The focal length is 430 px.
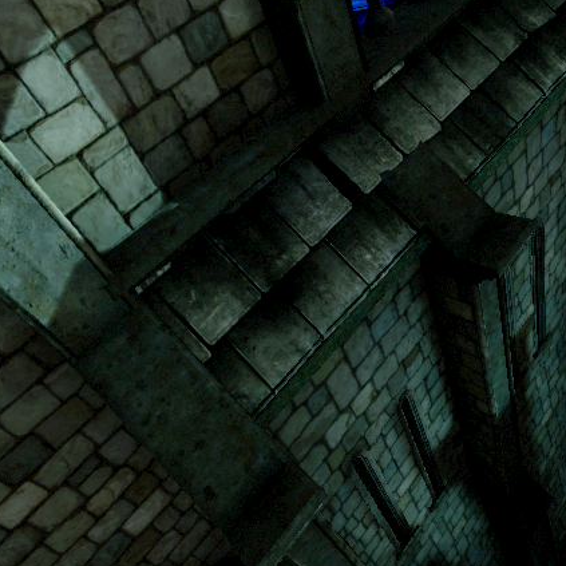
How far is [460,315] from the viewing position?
503cm

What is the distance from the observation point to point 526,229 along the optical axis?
4152 mm

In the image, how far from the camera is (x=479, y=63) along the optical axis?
4808mm

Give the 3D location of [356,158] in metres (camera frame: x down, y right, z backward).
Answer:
(-1.22, 0.70, -4.14)

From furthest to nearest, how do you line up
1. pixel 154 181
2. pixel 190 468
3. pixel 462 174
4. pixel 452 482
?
pixel 452 482 → pixel 462 174 → pixel 154 181 → pixel 190 468

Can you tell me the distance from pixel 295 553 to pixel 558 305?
7.24 meters

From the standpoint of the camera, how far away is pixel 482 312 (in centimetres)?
484

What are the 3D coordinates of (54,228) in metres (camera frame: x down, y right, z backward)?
(-0.37, -1.55, -2.75)

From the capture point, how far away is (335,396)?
15.0ft

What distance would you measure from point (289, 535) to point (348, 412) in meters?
1.90

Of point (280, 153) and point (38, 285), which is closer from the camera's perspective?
point (38, 285)

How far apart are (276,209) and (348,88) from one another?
4.64ft

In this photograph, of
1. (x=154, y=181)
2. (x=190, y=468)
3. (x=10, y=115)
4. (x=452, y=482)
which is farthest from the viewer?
(x=452, y=482)

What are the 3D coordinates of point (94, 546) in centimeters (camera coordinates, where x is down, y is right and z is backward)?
(267, -194, -444)

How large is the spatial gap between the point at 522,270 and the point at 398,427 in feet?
10.5

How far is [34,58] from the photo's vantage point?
2.68 metres

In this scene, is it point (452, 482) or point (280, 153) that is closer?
point (280, 153)

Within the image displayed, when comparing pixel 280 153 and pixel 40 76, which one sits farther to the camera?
pixel 280 153

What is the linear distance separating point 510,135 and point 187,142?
3535mm

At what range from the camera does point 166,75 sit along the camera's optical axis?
3302 millimetres

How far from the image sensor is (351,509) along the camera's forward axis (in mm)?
5634

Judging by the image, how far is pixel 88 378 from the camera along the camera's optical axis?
3163mm

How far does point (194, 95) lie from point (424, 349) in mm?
4051
